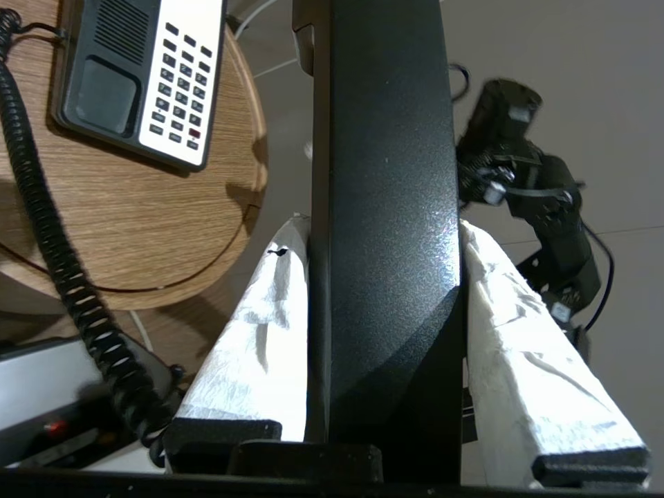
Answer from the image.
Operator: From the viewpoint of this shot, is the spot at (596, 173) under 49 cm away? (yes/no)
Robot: No.
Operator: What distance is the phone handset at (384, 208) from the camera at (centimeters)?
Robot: ~10.7 cm.
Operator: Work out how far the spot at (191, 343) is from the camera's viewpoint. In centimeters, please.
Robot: ~122.2 cm.
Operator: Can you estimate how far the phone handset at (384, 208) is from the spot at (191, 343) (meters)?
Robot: ~1.214 m.
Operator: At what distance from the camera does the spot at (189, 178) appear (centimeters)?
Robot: ~52.4 cm.
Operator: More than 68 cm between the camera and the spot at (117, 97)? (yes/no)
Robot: No.
